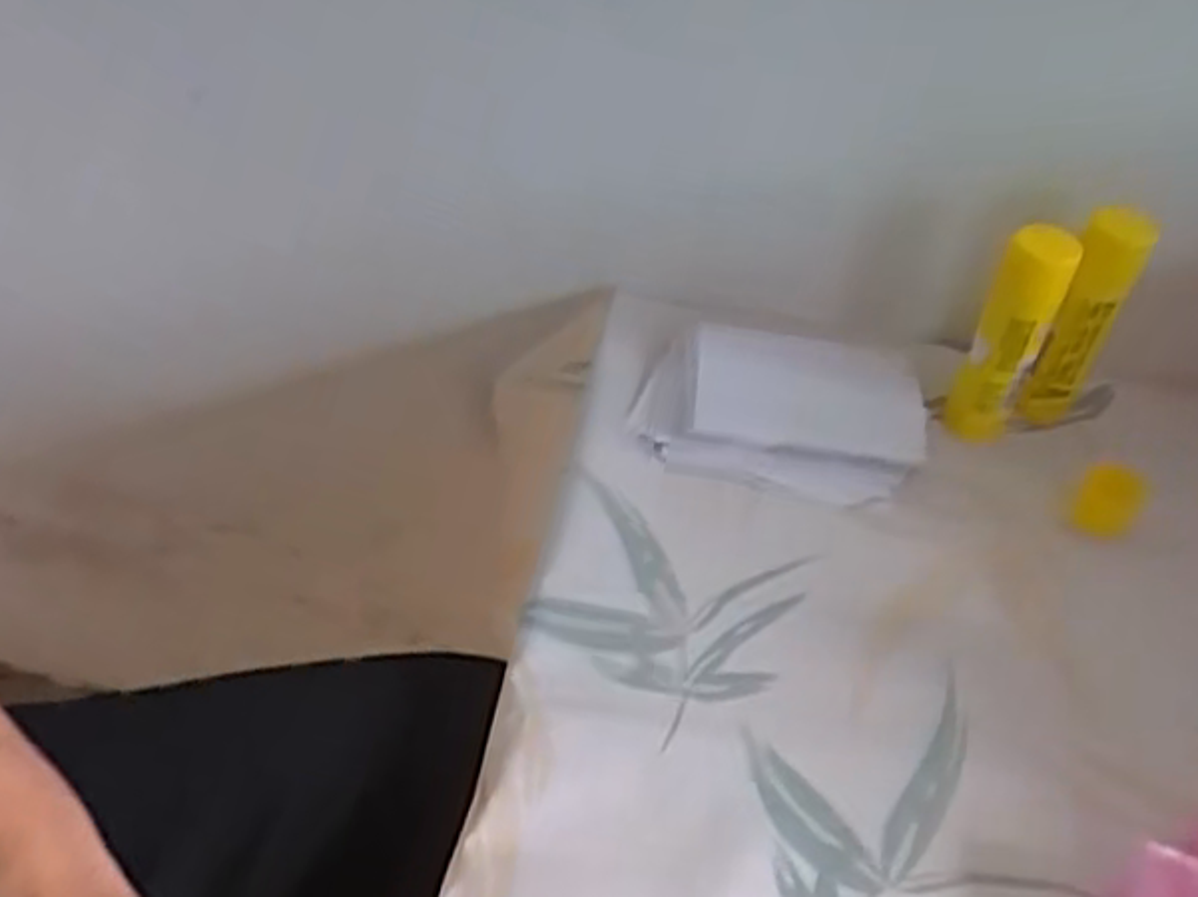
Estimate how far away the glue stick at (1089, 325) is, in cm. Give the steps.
Edges: (1133, 209), (1032, 424)
Physical size ≈ 11.1 cm
Size in pixels = √((1133 - 1032)² + (424 - 209)²) = 238 px
Focal length ≈ 1270 px
Distance = focal length · physical size / size in pixels = 1270 · 11.1 / 238 = 59.2 cm
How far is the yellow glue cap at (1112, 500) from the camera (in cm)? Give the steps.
Edges: (1068, 500), (1146, 500)
Physical size ≈ 3.6 cm
Size in pixels = 1146 - 1068 = 78 px
Distance = focal length · physical size / size in pixels = 1270 · 3.6 / 78 = 58.6 cm
